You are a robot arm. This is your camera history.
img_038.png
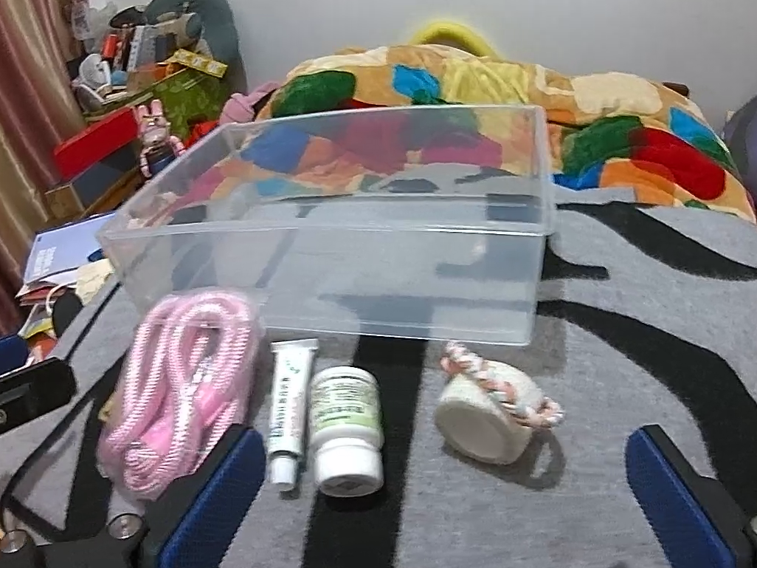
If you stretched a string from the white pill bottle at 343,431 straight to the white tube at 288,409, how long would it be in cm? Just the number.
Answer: 4.0
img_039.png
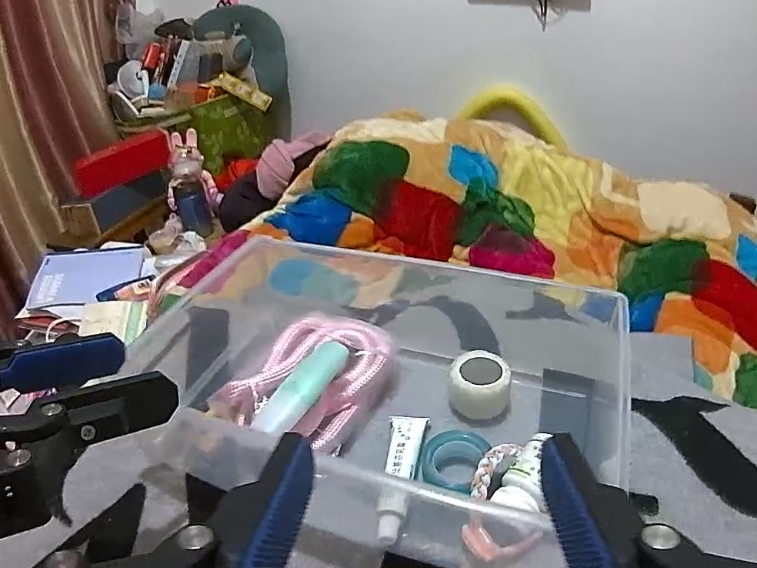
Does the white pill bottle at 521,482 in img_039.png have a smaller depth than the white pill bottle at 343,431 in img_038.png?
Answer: No
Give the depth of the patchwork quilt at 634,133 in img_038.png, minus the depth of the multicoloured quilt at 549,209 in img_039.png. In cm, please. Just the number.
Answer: -14.9
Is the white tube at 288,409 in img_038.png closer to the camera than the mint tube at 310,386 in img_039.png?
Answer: Yes
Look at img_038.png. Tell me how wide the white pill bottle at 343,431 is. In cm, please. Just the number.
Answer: 2.9
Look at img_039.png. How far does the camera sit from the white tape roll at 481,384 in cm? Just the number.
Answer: 28.0
